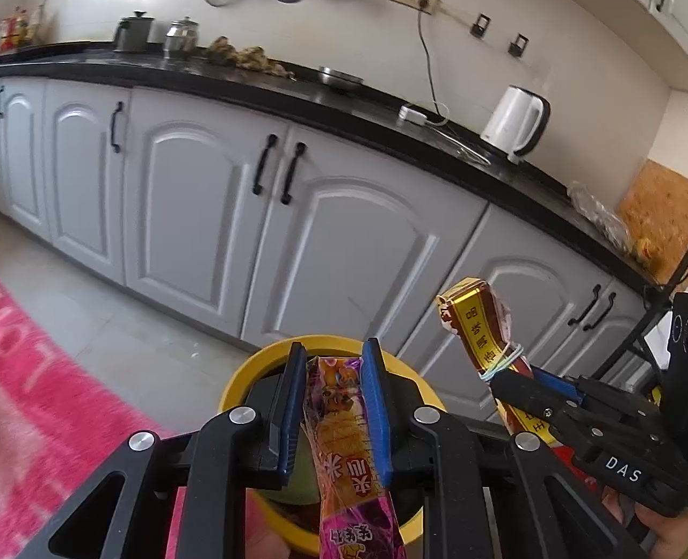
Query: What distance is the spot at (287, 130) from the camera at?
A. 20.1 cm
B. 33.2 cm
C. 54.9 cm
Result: C
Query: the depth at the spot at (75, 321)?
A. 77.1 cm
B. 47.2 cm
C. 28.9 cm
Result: A
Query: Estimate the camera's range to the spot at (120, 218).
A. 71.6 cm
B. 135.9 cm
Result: A
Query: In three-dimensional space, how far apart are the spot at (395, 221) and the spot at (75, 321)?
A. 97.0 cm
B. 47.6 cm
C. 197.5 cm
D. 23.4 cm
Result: A
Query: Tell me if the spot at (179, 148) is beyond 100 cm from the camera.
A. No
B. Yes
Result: A
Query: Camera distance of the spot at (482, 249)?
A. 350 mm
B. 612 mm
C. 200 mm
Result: B
